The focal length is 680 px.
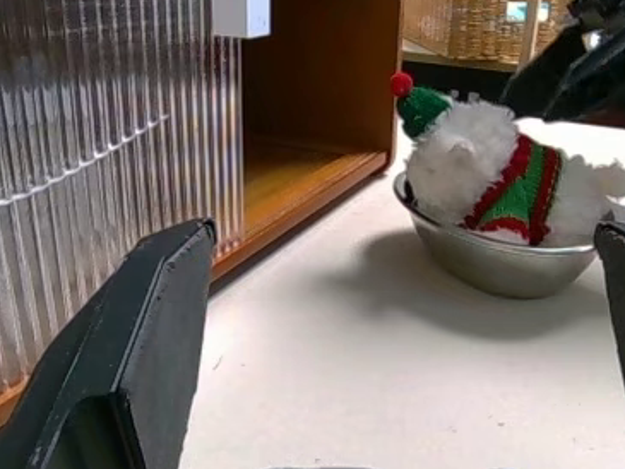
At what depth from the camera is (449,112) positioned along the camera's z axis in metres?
0.386

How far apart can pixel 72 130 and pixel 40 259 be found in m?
0.053

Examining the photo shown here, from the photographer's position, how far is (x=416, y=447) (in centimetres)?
27.4

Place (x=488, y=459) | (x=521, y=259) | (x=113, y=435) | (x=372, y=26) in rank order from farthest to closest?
(x=372, y=26) > (x=521, y=259) > (x=488, y=459) > (x=113, y=435)

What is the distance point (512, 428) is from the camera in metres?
0.282

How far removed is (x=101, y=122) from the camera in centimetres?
28.6

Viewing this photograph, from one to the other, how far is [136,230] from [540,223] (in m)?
0.221

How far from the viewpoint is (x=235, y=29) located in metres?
0.326

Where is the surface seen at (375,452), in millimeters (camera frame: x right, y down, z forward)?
(26, 88, 271)

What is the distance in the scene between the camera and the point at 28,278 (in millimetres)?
272

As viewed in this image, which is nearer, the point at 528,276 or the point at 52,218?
the point at 52,218

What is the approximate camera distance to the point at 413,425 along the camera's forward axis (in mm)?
286

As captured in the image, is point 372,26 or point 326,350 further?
point 372,26

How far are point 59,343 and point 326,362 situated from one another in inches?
10.09

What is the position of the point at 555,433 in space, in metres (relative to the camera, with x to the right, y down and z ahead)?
(0.102, 0.084, 0.277)

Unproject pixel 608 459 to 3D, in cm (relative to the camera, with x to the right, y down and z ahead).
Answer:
(11.9, 9.0, 26.3)

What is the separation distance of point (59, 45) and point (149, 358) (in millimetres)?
215

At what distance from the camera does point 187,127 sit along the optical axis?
0.332 m

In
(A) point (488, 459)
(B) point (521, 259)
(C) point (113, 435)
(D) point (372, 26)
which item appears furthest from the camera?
(D) point (372, 26)

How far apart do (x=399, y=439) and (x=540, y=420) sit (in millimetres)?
62

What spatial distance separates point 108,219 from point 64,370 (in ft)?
0.781

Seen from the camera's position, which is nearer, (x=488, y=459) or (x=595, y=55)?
(x=488, y=459)

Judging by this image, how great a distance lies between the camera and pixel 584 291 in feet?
1.257
